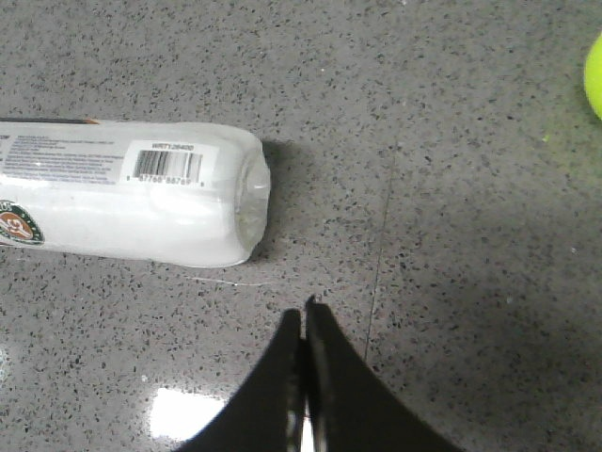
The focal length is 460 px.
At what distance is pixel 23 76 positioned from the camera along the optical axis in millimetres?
341

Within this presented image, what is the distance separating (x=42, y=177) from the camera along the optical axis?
0.740ft

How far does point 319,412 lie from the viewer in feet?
0.27

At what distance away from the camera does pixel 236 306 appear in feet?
0.86

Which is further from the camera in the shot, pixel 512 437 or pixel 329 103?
pixel 329 103

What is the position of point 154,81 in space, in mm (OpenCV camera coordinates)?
(-97, -91, 317)

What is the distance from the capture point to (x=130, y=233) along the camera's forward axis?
0.22 meters

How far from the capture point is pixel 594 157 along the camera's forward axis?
0.807 ft

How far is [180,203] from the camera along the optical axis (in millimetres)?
210

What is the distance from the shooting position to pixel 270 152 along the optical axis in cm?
28.5

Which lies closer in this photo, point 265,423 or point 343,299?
point 265,423

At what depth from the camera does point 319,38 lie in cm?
30.0

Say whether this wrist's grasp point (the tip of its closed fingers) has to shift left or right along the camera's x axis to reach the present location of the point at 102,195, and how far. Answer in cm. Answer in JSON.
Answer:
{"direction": "left", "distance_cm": 9.4}

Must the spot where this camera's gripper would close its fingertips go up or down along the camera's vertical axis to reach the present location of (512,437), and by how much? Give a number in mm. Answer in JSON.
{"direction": "down", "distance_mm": 72}

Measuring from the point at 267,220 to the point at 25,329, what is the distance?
0.16m

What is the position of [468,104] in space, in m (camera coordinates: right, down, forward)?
(0.098, -0.064, 0.268)

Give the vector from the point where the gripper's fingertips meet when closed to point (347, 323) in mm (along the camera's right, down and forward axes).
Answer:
(24, 26, 131)

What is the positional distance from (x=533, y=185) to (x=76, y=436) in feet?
0.94

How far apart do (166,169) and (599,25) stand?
0.25 metres

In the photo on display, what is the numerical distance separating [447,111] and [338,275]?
114mm

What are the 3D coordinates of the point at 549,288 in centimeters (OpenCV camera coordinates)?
(12.6, 3.7, 23.3)

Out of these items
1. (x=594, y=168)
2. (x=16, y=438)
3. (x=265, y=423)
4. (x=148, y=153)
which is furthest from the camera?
(x=16, y=438)

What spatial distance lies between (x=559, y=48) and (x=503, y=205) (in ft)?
0.33

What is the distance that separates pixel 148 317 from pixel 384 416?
0.23m

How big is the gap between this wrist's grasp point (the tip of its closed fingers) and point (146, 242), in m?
0.13

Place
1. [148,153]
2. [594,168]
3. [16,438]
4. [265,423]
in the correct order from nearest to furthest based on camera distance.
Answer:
[265,423]
[148,153]
[594,168]
[16,438]
